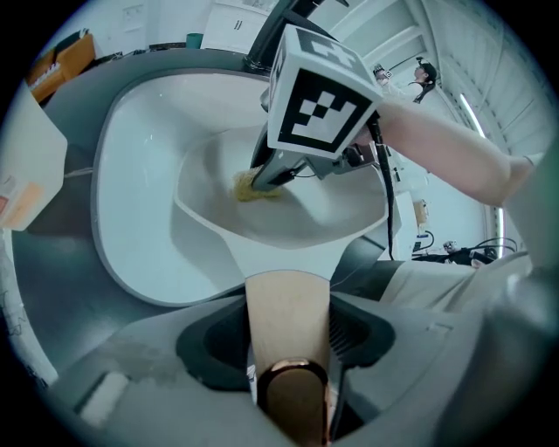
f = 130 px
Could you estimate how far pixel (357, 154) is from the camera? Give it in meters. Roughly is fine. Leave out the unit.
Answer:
0.14
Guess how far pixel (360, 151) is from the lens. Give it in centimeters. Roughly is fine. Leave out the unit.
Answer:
13
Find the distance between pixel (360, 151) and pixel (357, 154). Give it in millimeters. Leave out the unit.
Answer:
5
